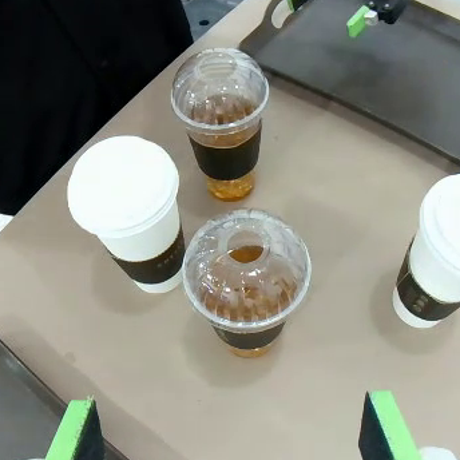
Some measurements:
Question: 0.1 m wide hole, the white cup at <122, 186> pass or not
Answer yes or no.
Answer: Yes.

